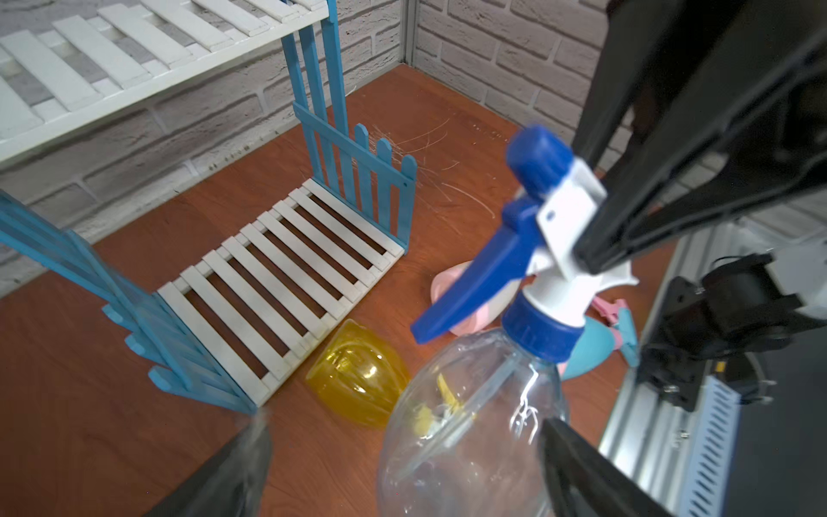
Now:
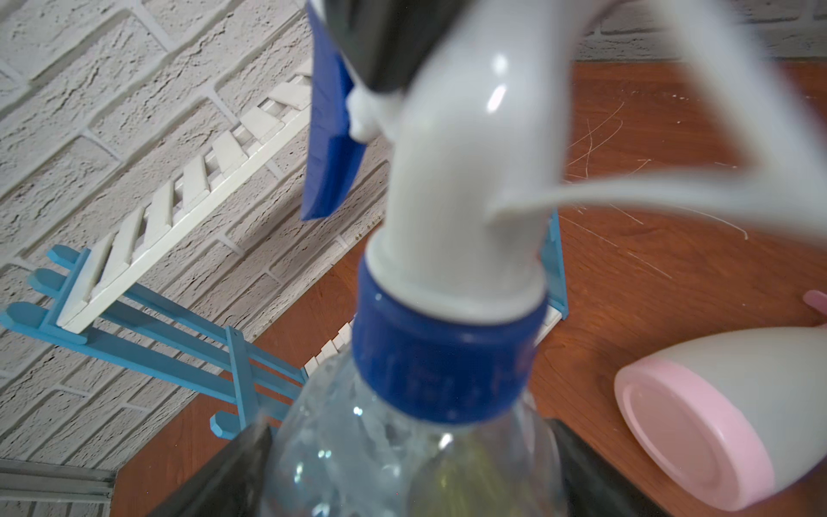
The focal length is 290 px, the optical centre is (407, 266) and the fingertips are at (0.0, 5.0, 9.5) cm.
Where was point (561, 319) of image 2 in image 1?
[403, 254]
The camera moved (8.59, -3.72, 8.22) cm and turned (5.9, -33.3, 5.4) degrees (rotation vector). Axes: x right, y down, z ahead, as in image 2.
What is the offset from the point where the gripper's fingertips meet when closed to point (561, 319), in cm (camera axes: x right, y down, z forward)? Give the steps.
Match in image 1: (403, 254)
Lens distortion: small, but non-square pixels can throw off triangulation
Depth ~ 30.6 cm
Right of the camera ~ 16.3 cm
Down from the camera ~ 5.2 cm
Offset = (right, down, depth) - fingertips = (16.3, 5.2, 30.6) - (0.0, 5.0, 9.5) = (16.3, 0.2, 21.1) cm
Is that point where the fingertips would close? no
